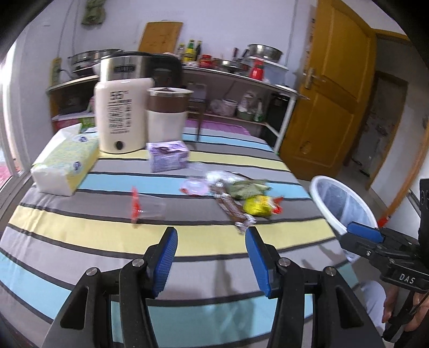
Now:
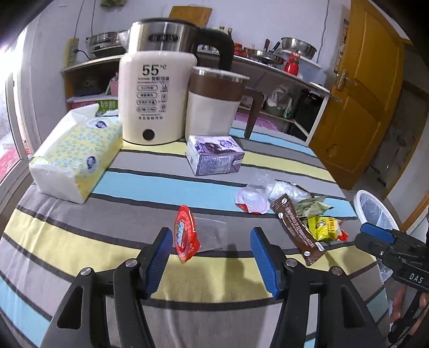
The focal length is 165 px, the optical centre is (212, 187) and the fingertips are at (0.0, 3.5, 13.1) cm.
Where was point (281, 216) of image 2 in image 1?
[216, 196]
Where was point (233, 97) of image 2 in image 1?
[179, 110]
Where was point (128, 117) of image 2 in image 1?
[103, 133]
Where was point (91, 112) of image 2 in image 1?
[75, 130]
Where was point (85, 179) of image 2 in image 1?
[73, 177]
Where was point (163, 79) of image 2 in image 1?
[126, 101]
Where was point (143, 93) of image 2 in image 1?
[112, 113]
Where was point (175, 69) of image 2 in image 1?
[135, 92]
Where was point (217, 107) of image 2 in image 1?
[167, 119]
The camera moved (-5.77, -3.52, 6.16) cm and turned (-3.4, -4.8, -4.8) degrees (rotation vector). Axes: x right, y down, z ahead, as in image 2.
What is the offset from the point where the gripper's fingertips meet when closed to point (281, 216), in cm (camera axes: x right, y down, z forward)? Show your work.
Match in image 1: (216, 196)
Lens distortion: too large to triangulate
Depth by eye ≈ 19.1 cm
Right of the camera ≈ 8.5 cm
Down from the camera ≈ 3.6 cm
From the fingertips = (right, down, depth) − fingertips = (8.5, 3.6, 19.1) − (0.0, 3.5, 13.1) = (8.5, 0.1, 6.0) cm
Between the fingers? no
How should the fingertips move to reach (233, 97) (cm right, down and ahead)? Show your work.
Match in image 1: (179, 110)
Lens distortion: too large to triangulate
Depth by eye ≈ 21.5 cm
Right of the camera ≈ 3.0 cm
Down from the camera ≈ -13.1 cm
From the fingertips = (right, down, depth) − fingertips = (3.0, -13.1, 21.5) − (0.0, 3.5, 13.1) = (3.0, -16.6, 8.4) cm
Between the fingers? no
